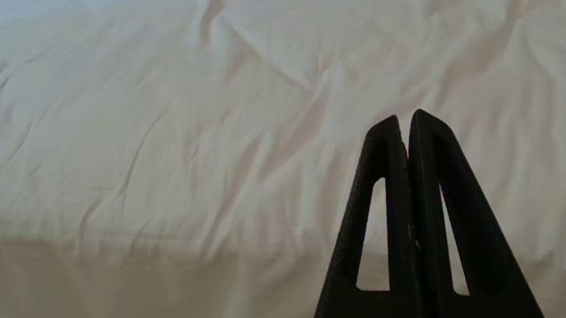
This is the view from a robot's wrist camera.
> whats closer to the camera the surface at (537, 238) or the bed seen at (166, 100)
surface at (537, 238)
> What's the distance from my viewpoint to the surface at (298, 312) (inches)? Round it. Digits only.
16
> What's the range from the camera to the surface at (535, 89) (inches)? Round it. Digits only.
16
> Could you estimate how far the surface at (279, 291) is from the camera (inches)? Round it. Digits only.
15
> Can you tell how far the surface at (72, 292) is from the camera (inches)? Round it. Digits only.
18
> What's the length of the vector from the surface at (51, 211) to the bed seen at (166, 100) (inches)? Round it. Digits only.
5
